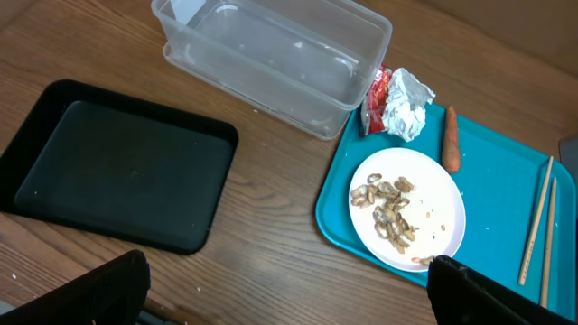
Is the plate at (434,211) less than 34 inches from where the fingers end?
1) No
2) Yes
2
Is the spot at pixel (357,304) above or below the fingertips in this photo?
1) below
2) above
1
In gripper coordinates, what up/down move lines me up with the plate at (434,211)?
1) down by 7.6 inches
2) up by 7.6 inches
1
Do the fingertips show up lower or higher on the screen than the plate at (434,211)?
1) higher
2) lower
2
